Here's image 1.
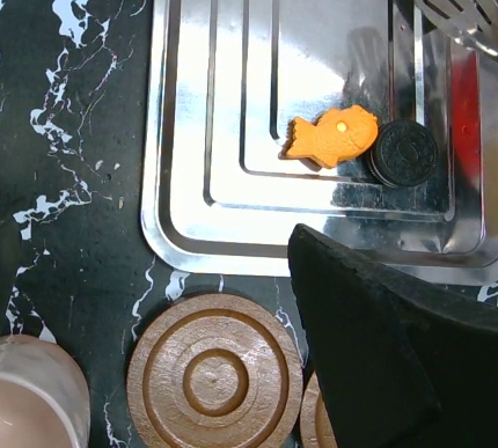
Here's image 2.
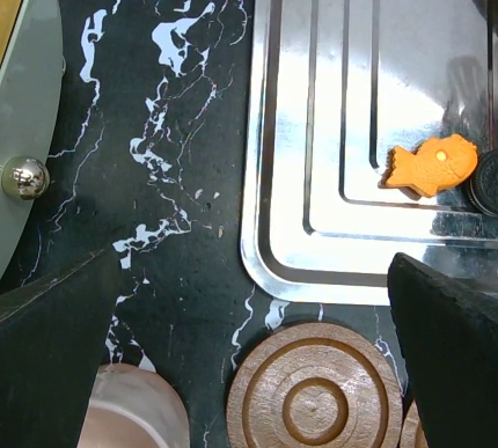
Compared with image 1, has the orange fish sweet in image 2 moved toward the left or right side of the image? right
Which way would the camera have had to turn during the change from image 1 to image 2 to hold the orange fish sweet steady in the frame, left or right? right
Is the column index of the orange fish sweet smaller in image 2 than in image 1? no
